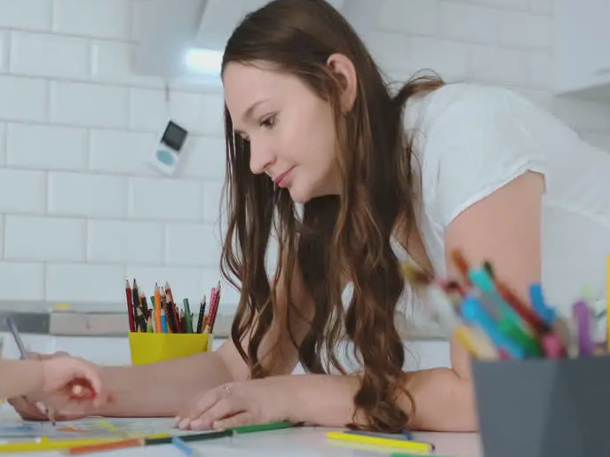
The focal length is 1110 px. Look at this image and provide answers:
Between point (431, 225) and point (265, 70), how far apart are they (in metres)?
0.27

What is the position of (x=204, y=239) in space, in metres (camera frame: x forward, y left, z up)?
(2.80, 0.25, -0.03)

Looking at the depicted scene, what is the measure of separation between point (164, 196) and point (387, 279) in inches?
61.5

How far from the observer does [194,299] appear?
275 centimetres

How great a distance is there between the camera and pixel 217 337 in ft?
7.44

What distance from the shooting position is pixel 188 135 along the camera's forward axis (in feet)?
9.14

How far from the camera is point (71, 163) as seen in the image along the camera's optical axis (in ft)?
8.65

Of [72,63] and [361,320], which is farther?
[72,63]

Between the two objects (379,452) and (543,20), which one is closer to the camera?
(379,452)

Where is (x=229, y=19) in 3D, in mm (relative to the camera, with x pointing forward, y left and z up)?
(2633, 179, 497)

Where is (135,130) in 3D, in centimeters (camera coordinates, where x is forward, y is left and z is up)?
(272, 42, 24)

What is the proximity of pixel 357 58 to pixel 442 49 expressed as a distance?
6.19 feet

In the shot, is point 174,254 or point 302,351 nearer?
point 302,351

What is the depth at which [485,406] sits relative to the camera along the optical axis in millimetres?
640

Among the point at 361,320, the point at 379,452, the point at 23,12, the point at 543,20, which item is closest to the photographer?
the point at 379,452

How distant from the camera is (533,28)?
3.36m

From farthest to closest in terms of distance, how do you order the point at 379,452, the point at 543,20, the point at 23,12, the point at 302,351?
the point at 543,20 → the point at 23,12 → the point at 302,351 → the point at 379,452

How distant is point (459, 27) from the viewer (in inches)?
126

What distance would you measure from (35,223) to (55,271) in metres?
0.12

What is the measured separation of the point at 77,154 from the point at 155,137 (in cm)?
21

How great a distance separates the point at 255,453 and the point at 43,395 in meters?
0.33

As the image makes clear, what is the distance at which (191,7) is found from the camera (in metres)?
2.62

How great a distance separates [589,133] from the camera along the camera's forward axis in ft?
11.3
